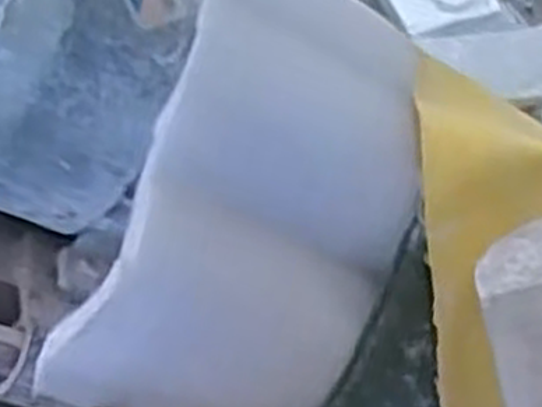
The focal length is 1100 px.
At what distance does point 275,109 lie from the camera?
54.0 centimetres

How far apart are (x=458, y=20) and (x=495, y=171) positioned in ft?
1.839

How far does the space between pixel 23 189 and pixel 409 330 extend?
20.6 centimetres

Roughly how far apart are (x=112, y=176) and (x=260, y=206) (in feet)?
0.233

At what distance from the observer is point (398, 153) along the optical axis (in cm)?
56.3

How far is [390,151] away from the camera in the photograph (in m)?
0.561

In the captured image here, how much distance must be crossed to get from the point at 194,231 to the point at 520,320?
166 mm

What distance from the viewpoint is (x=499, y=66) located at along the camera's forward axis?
2.943ft

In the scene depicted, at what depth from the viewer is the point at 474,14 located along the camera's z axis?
1.102 meters

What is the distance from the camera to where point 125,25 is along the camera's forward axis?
0.518 meters

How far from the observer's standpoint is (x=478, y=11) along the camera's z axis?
1.101 meters

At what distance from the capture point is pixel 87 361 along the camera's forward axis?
51.2 centimetres

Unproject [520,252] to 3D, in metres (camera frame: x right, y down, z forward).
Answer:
(0.128, 0.025, 0.556)

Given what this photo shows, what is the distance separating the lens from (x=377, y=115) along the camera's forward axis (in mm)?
562

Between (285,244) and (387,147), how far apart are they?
7.2cm

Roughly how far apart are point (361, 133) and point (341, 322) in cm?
9.7

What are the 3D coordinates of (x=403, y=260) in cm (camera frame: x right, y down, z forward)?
(6.9, 3.0, 56.7)

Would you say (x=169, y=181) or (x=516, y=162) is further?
(x=516, y=162)

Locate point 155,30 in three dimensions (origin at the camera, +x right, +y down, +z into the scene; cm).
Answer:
(-5.3, -8.1, 52.8)
